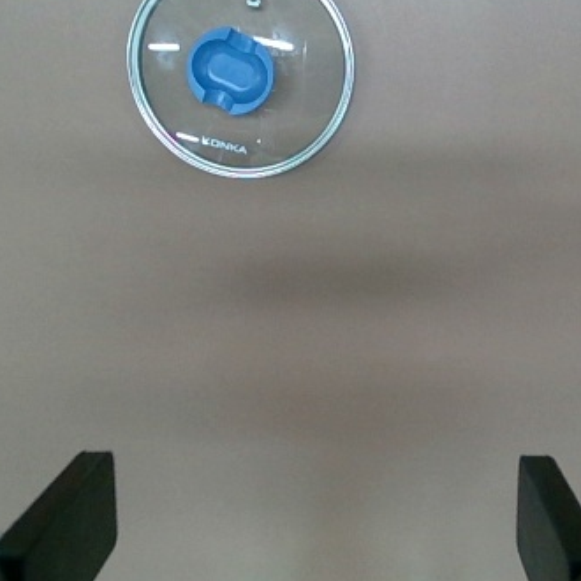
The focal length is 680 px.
approach-axis distance from the fingertips to the blue knob at 229,69 ... 33 cm.
required lateral move for the blue knob at 229,69 ... Left.
wrist frame vert delta from the gripper's centerline to the blue knob at 229,69 ... Up: 13 cm.
